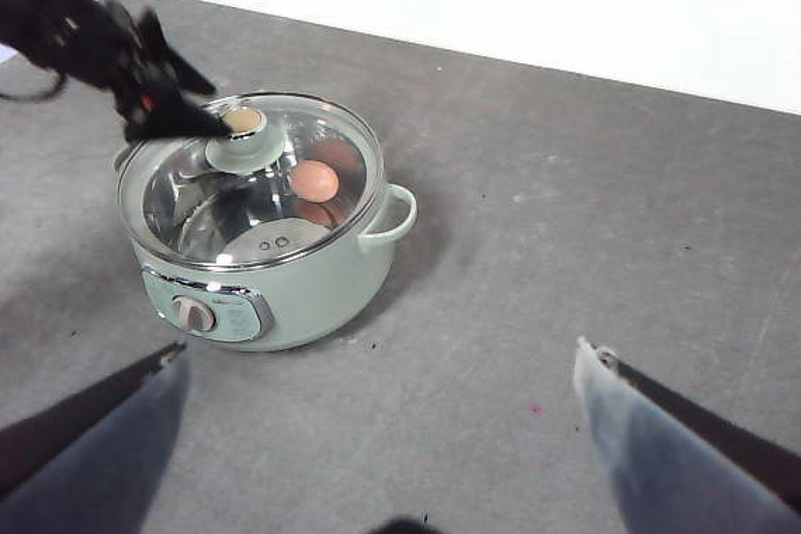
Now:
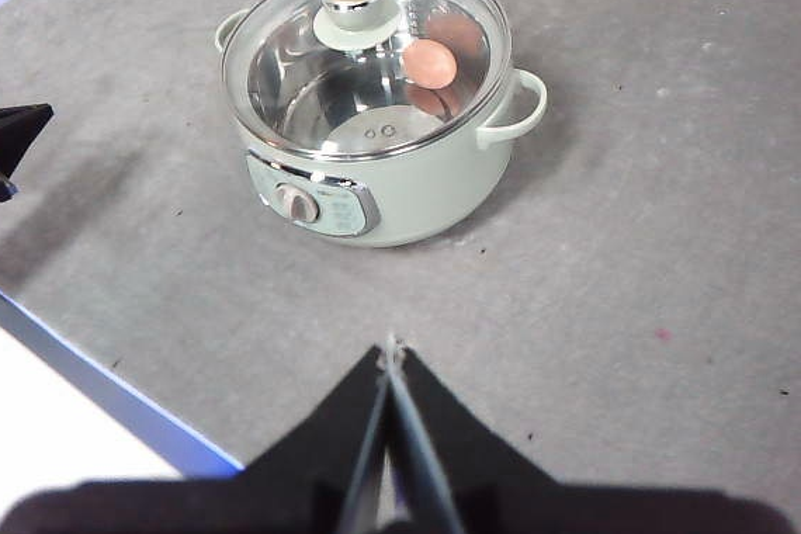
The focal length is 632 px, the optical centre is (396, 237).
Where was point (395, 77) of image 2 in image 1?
[284, 194]
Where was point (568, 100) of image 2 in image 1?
[440, 208]
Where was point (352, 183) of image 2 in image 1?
[246, 291]
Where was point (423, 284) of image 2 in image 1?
[319, 382]
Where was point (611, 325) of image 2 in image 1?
[491, 404]
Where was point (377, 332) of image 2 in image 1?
[276, 433]
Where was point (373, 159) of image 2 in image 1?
[265, 267]
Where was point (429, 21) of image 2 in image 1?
[312, 145]
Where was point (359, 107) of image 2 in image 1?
[251, 222]
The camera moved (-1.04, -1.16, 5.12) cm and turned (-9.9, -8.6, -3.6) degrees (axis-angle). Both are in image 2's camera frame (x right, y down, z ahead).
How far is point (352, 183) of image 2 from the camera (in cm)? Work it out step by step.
Match in image 1: (246, 291)
Lens distortion: small
Without the rotation = (246, 291) rotated by (9.9, 8.6, 3.6) degrees = (344, 175)
Disparity in x = 344 - 352 = -8 px, too small to triangulate
Depth by eye: about 47.3 cm
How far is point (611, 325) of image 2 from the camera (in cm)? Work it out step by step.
Match in image 1: (491, 404)
Lens distortion: small
Without the rotation = (491, 404) rotated by (9.9, 8.6, 3.6) degrees = (579, 303)
Disparity in x = 579 - 611 = -32 px
Pixels from centre = 579 - 396 = 183 px
Depth = (focal length * move right - pixels from centre * move ahead) / disparity = (632 * (-1.04) - 183 * 5.12) / (-32) = (-657.28 - 936.96) / (-32) = -1594.24 / (-32) = 49.8 cm
